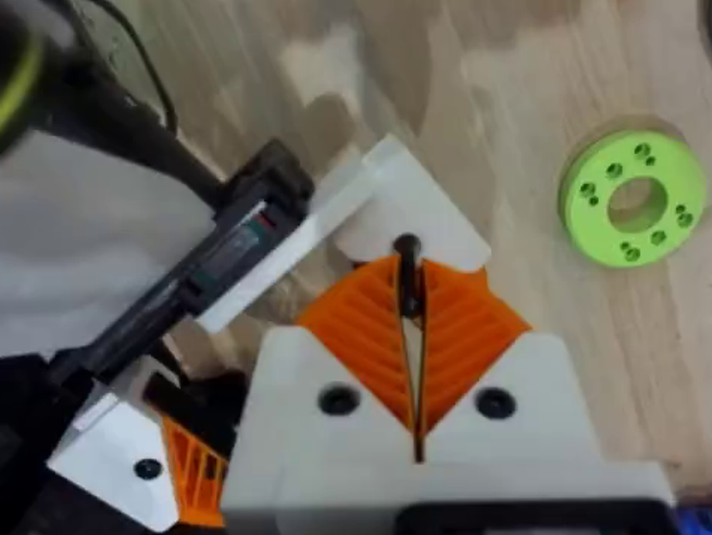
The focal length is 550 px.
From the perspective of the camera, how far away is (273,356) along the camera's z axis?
0.439 feet

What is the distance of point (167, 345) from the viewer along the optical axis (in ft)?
1.32

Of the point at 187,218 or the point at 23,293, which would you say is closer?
the point at 23,293

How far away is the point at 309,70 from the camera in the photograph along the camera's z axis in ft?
1.03

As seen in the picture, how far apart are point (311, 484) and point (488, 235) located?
0.27 meters

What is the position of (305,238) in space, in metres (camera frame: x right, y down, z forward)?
(-0.015, -0.009, 0.166)

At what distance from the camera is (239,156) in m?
0.34

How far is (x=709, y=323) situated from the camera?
366mm

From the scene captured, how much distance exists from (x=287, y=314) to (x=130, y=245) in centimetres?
24.7

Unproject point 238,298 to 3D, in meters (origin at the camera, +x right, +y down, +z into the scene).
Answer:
(-0.035, 0.009, 0.170)

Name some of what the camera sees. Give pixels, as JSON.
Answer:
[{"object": "thin black screw", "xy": [408, 275]}]

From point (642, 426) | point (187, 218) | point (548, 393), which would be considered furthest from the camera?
point (642, 426)

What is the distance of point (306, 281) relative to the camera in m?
0.37

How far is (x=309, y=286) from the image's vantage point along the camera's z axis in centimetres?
37.5

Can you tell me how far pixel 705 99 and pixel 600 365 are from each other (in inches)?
7.54

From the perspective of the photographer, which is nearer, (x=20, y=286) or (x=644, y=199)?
(x=20, y=286)

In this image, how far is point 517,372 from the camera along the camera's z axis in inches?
4.77

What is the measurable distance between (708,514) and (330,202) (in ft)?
1.44
